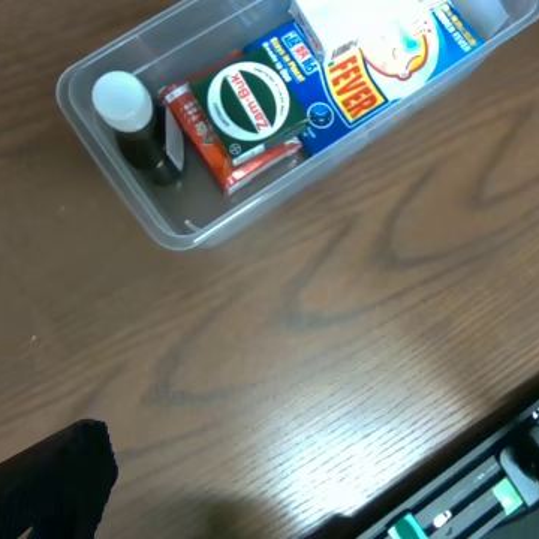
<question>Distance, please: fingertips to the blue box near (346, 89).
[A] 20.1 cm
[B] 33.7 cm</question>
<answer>B</answer>
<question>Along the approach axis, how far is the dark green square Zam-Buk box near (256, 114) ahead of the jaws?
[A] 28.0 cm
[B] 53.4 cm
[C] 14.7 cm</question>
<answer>A</answer>
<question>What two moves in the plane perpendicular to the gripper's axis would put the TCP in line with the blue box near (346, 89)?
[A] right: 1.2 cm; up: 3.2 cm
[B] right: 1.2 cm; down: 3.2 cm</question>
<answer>A</answer>
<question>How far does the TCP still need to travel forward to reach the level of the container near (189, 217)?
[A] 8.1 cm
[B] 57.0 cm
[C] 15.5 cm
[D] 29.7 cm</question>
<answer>D</answer>
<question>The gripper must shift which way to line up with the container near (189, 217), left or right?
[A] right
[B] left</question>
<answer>B</answer>
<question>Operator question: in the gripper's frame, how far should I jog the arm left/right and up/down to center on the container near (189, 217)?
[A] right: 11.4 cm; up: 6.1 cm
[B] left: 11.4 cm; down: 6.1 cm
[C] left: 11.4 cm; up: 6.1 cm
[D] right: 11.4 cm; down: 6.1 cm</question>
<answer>B</answer>
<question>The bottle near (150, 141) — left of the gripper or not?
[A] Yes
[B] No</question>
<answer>A</answer>
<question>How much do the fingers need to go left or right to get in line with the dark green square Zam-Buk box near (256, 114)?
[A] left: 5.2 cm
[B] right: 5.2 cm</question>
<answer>A</answer>
